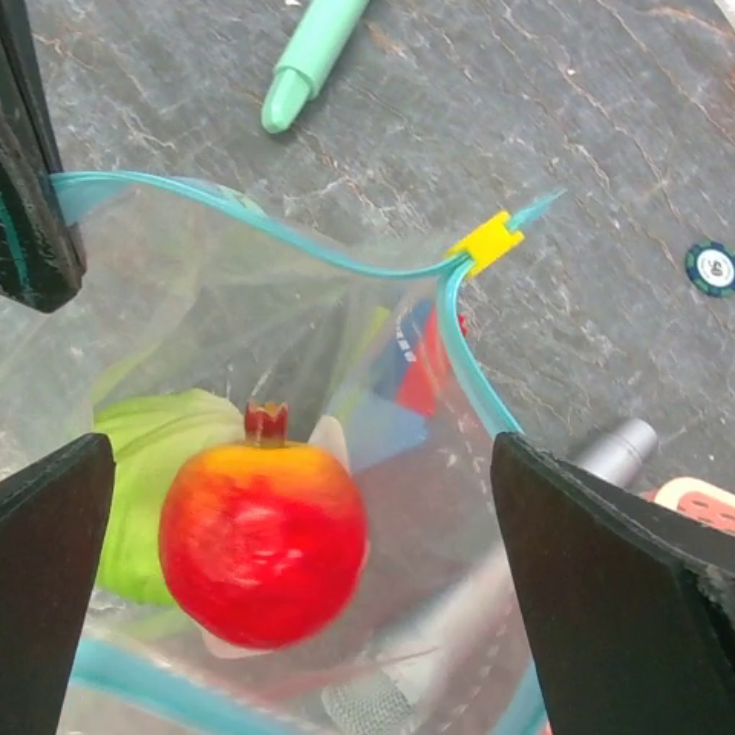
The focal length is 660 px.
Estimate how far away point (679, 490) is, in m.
0.30
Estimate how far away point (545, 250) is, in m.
0.43
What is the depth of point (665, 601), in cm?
7.7
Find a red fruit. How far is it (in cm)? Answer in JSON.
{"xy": [265, 513], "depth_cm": 20.9}
